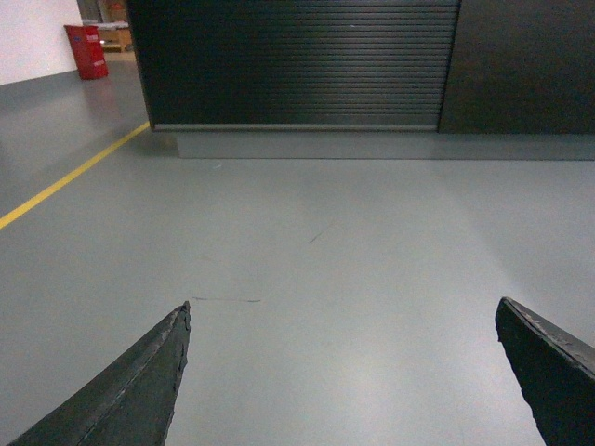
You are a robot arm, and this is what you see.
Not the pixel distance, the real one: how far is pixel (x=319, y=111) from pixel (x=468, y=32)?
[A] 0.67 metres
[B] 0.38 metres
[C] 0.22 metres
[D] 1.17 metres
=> [A] 0.67 metres
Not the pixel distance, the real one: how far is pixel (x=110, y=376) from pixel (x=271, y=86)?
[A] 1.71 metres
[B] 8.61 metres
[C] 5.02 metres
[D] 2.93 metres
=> [A] 1.71 metres
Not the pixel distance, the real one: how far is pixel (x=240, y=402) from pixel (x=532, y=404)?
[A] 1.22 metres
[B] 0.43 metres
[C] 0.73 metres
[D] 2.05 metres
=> [C] 0.73 metres
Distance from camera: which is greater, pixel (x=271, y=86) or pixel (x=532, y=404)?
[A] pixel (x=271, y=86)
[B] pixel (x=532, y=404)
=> [A] pixel (x=271, y=86)
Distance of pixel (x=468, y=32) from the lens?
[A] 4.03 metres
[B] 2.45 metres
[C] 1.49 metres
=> [C] 1.49 metres
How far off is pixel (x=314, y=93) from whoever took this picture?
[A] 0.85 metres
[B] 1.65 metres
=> [B] 1.65 metres
